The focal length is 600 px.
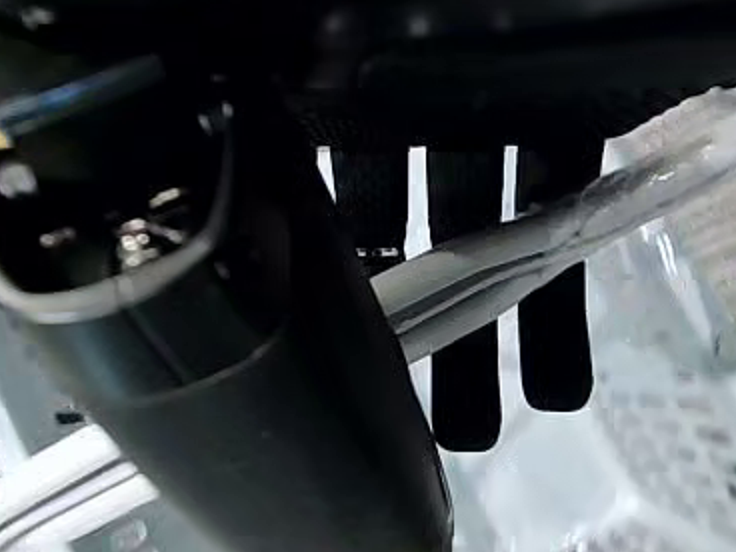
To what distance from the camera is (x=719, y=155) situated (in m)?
0.106

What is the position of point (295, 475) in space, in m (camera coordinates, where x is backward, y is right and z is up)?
(-0.065, -0.008, -0.022)

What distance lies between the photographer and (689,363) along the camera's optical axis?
228mm

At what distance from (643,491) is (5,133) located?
0.372 meters

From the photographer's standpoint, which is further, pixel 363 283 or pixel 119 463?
pixel 119 463

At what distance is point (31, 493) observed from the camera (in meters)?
0.112

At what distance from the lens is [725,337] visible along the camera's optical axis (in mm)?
204

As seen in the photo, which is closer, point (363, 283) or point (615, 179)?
point (363, 283)

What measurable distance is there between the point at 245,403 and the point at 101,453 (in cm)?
6.4

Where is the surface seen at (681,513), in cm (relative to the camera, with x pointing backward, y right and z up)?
(-29.2, 16.3, -12.3)

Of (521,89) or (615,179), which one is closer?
(521,89)

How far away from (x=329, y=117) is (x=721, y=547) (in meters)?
0.286

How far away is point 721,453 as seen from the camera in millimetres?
227

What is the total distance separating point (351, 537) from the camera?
0.236ft

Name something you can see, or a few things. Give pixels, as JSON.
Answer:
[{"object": "handle", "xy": [583, 225]}]

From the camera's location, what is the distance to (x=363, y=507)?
0.230 feet

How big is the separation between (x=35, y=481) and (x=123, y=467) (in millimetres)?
18

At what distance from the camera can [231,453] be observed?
62 millimetres
